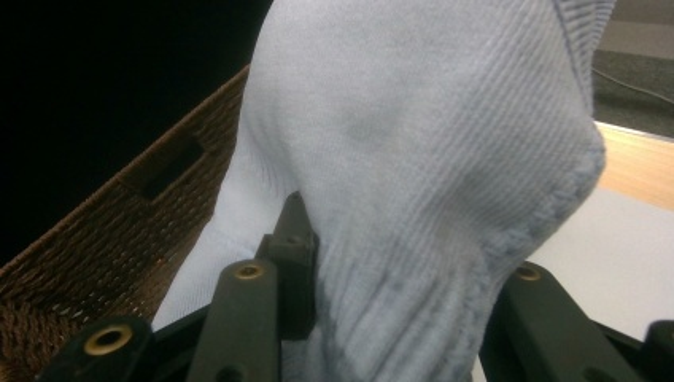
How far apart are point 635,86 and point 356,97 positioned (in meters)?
1.540

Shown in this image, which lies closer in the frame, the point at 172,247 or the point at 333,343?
the point at 333,343

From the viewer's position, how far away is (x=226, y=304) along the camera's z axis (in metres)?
0.061

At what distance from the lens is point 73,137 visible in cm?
30.4

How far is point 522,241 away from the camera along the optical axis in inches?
2.46

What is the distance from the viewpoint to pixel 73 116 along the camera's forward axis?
0.300 meters

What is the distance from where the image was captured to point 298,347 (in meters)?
0.075

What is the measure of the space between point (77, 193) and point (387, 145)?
1.168ft

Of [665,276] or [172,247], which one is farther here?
[172,247]

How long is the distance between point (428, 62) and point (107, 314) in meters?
0.448

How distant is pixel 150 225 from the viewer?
0.376m

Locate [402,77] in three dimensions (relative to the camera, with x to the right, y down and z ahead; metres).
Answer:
(0.013, -0.022, 0.066)

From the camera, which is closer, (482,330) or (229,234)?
(482,330)

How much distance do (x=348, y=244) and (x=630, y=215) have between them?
34.3 centimetres

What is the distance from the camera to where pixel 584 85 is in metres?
0.061

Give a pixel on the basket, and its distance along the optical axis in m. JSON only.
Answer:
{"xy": [120, 255], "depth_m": 0.366}

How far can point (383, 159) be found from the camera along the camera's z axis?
0.067 meters

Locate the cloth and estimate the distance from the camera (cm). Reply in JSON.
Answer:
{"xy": [429, 159], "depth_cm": 5.9}

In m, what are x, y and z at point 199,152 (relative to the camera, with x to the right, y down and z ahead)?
(-0.152, -0.043, 0.384)
